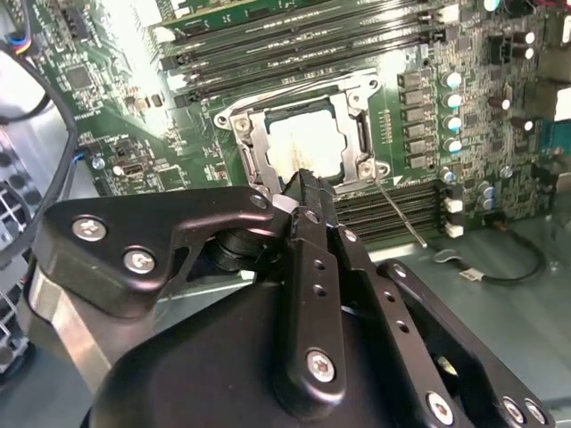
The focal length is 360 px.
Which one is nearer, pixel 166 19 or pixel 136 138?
pixel 166 19

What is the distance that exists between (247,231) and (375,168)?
0.149 meters

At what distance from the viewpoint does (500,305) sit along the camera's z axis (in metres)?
0.200

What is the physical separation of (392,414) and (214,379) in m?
0.035

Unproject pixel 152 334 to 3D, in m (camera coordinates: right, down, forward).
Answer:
(-0.026, 0.024, 0.070)

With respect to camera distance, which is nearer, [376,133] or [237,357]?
[237,357]

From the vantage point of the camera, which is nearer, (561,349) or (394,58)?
(561,349)

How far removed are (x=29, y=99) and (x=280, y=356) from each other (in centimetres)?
24.7

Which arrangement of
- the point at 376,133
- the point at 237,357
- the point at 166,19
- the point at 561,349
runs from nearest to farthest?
the point at 237,357
the point at 561,349
the point at 166,19
the point at 376,133

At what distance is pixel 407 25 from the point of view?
19.4 centimetres

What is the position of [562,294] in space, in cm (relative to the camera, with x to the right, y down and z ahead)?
(15.5, 4.6, 19.4)

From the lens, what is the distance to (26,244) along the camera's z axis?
185 millimetres

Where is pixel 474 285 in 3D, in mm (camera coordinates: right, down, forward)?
(118, 46, 218)

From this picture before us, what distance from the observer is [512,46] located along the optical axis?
19.7 centimetres

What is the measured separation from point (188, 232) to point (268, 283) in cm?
2.3

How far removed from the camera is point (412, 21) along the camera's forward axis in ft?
0.634

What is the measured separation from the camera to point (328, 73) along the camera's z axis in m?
0.207

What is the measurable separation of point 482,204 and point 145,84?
232 millimetres

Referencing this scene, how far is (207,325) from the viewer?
0.067 m

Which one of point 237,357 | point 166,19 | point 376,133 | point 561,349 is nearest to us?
point 237,357

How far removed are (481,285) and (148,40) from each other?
9.65 inches

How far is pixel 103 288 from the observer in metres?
0.065

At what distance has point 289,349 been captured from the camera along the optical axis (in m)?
0.063
